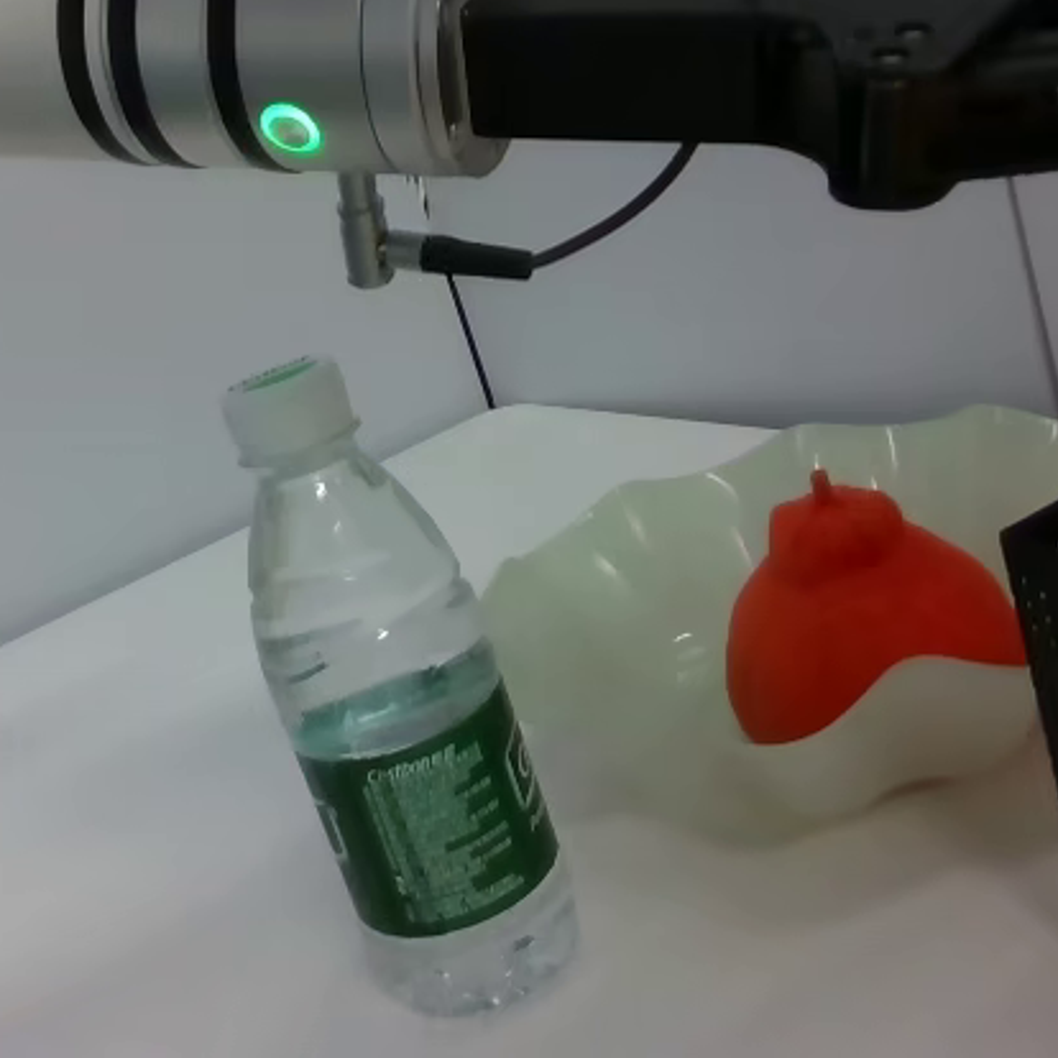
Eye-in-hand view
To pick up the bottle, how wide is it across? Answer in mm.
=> 56 millimeters
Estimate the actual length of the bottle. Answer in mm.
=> 178 millimeters
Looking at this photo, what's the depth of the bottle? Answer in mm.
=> 383 millimeters
